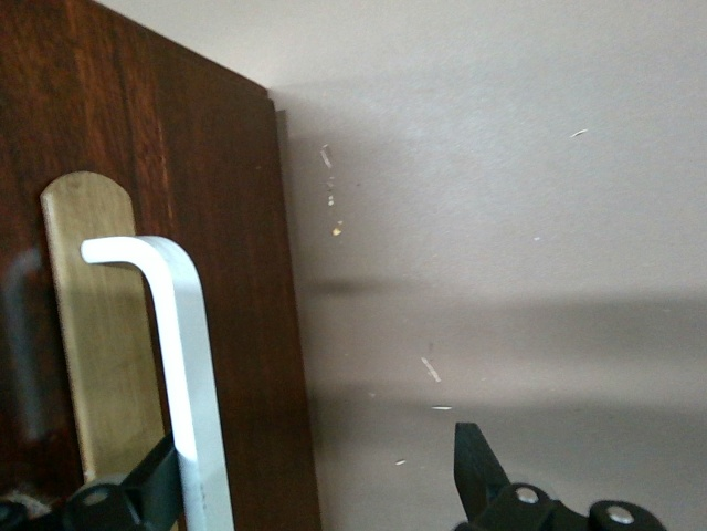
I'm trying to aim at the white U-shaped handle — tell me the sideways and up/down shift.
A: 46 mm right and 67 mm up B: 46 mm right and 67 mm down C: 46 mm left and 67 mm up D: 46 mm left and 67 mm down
C
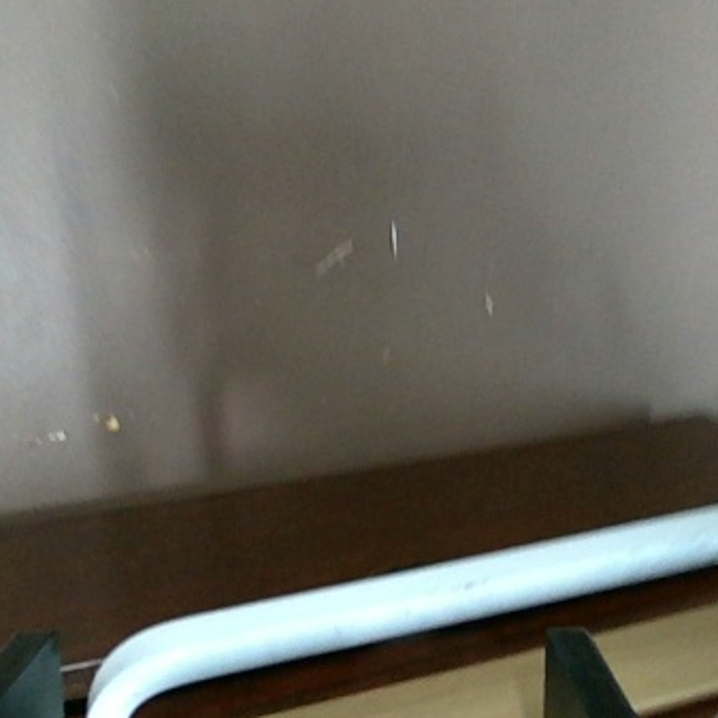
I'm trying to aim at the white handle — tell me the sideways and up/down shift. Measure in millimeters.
8 mm left and 6 mm up
